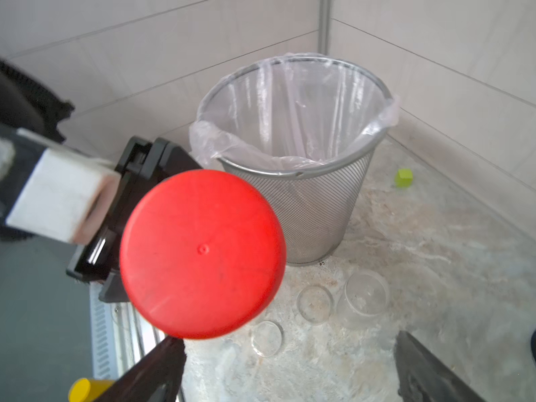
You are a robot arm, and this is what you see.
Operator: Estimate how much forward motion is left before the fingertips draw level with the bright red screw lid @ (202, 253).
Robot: 6 mm
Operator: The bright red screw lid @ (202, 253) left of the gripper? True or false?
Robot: true
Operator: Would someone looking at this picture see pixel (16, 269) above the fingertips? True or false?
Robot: true
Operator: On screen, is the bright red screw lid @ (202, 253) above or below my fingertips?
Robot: above
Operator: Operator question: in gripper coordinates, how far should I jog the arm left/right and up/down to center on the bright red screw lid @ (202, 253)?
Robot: 32 mm to the left, then 37 mm up
